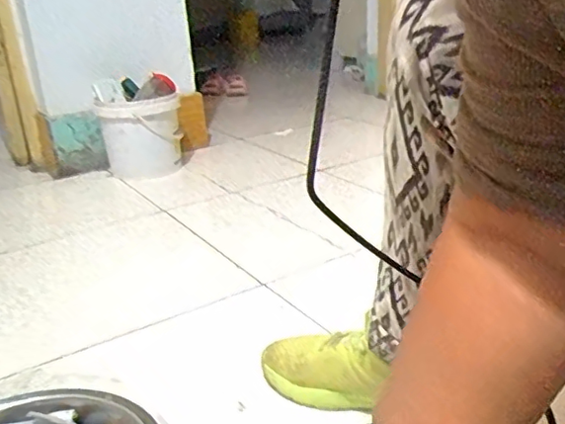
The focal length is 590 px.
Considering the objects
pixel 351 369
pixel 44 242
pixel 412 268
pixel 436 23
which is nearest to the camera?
pixel 436 23

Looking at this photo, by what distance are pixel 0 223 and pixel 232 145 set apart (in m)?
0.658

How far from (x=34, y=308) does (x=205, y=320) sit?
28.4cm

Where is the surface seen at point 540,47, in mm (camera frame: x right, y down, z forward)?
(98, -62, 221)

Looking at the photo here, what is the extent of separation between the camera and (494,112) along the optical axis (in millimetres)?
261

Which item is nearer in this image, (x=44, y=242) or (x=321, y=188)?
(x=44, y=242)

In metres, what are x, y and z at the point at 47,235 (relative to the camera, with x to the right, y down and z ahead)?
(-0.458, 0.047, 1.169)

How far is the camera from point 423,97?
1.266ft

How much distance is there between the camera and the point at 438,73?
369 millimetres

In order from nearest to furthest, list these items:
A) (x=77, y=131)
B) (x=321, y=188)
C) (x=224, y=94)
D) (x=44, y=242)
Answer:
(x=44, y=242), (x=321, y=188), (x=77, y=131), (x=224, y=94)

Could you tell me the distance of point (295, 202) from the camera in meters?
1.298

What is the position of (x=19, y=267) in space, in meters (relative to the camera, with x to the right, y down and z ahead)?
(-0.459, 0.097, 1.045)

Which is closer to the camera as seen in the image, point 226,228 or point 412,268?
point 412,268

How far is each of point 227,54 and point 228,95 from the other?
1.215 feet

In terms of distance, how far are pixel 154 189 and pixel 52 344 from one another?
60.7 cm

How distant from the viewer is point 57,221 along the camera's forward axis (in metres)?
1.231

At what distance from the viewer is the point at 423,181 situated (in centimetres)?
41.9

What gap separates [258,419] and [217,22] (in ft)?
7.417

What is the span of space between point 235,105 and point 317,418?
1917 millimetres

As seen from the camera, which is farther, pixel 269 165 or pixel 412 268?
pixel 269 165

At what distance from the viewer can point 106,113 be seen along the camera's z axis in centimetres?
134.0

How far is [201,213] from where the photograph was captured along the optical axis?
4.089 feet

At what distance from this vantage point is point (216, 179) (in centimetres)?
148.4
